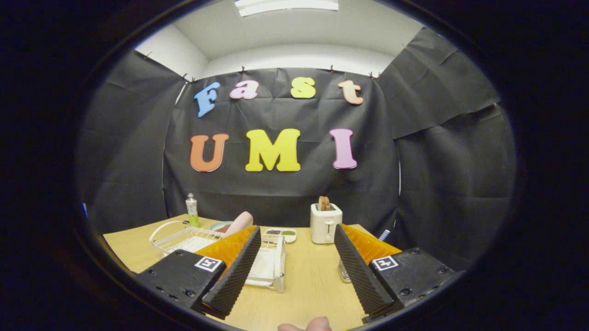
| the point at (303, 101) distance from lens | 97.1 cm |
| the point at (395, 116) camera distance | 87.2 cm |
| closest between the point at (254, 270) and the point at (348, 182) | the point at (254, 270) |
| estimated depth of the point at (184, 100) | 81.2 cm |
